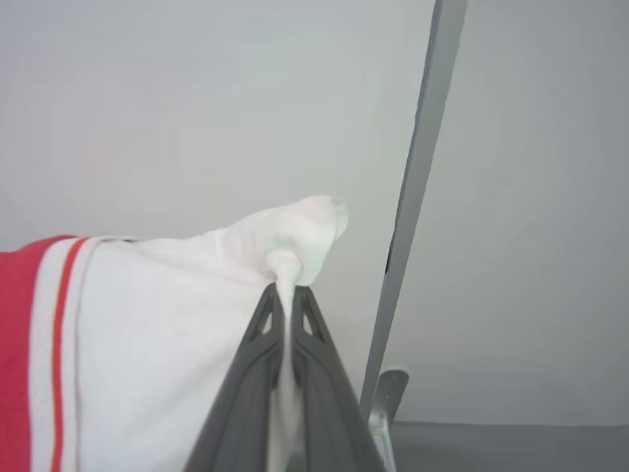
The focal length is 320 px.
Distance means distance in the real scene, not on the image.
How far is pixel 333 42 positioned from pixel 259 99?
0.06 metres

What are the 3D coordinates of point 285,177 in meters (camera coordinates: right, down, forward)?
(-0.022, -0.043, 0.238)

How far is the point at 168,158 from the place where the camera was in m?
0.22

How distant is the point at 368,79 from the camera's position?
215 millimetres

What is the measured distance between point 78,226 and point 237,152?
0.14 meters

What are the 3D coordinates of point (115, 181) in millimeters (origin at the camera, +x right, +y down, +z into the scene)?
(-149, -41, 227)

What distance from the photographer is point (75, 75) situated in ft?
0.76

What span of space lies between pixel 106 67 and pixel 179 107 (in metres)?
0.08

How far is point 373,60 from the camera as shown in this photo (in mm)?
215

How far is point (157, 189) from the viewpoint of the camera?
233 mm

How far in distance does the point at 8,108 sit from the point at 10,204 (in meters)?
0.08

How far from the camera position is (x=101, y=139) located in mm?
225

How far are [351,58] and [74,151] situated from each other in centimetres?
21.3

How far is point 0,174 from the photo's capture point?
22.6 centimetres

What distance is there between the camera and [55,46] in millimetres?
229

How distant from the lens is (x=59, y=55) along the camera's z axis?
0.754ft

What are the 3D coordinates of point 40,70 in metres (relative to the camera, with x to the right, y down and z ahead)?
(-0.218, -0.133, 0.230)
